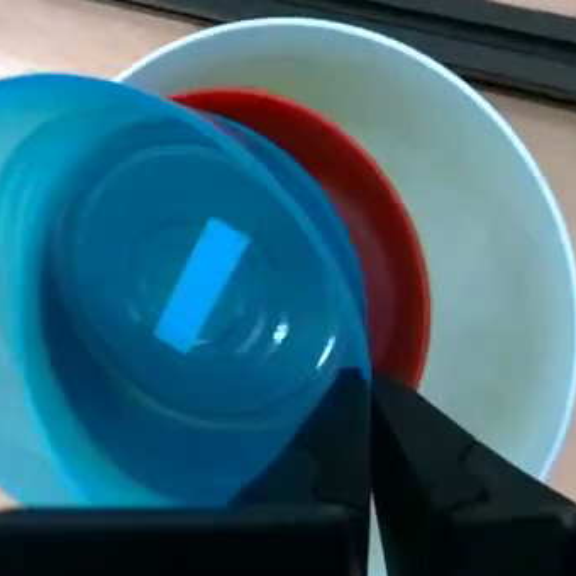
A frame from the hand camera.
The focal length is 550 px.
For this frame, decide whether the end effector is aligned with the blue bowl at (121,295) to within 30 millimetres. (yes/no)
no
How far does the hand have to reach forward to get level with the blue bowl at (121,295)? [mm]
approximately 46 millimetres
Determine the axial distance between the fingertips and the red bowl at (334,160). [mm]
approximately 54 millimetres
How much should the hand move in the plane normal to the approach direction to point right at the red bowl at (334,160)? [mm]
7 millimetres to the left / 40 millimetres up
